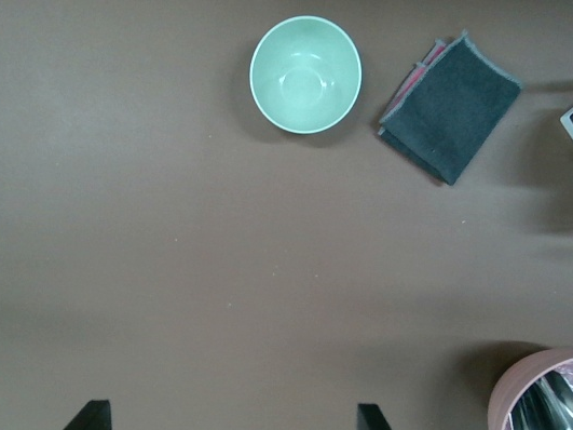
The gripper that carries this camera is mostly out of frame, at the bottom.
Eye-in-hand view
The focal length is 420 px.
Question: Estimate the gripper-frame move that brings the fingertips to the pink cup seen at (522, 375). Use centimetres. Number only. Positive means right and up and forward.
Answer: [+30.7, -10.6, +29.4]

